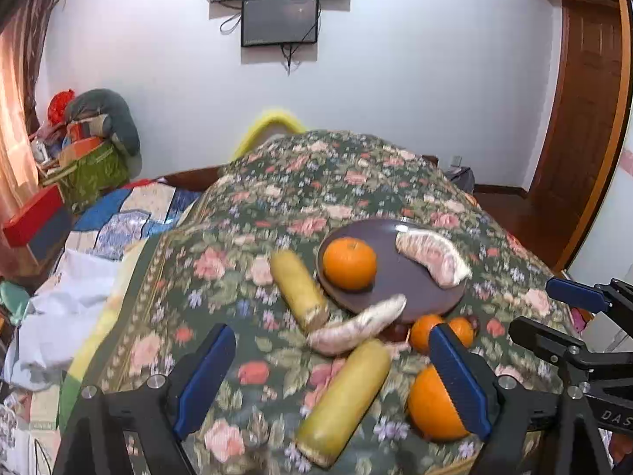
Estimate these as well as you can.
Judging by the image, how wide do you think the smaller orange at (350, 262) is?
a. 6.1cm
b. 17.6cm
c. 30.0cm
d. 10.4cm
a.
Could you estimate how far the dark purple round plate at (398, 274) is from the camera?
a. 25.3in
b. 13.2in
b.
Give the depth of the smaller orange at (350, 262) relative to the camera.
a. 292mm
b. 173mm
a.
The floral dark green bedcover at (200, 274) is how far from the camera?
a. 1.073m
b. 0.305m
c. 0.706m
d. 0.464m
b.
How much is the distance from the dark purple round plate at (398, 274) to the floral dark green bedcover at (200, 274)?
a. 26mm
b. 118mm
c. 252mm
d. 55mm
c.
